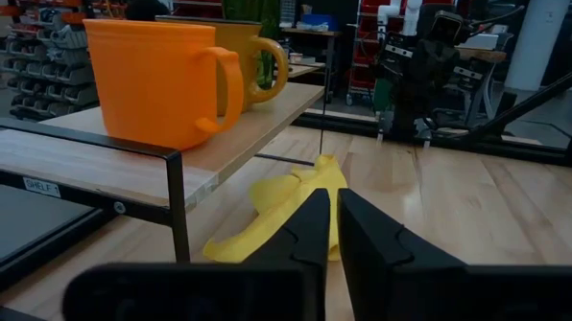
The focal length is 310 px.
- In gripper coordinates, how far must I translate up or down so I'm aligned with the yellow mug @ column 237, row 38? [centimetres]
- The gripper's vertical error to the yellow mug @ column 237, row 38, expressed in its own frame, is 5.6 cm up.
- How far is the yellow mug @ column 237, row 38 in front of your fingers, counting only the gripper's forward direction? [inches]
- Approximately 9.2 in.
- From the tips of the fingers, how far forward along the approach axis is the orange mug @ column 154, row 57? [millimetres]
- Approximately 106 mm.
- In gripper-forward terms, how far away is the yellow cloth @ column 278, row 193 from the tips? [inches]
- About 10.8 in along the axis.
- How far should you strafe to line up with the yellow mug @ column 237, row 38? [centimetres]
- 8.2 cm left.
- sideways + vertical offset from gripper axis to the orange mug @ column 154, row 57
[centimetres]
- Aligning the claw with the orange mug @ column 154, row 57 in gripper coordinates takes 10.8 cm left and 4.5 cm up.
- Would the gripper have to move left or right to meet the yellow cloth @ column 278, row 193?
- Left, that's it.
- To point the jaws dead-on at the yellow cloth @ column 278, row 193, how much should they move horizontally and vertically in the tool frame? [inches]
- The gripper should go 2.0 in left and 5.4 in down.
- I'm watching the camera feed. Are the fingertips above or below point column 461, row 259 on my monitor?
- The fingertips appear above point column 461, row 259 in the picture.
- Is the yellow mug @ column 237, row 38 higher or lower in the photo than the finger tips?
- In the photo, the yellow mug @ column 237, row 38 appears higher than the finger tips.
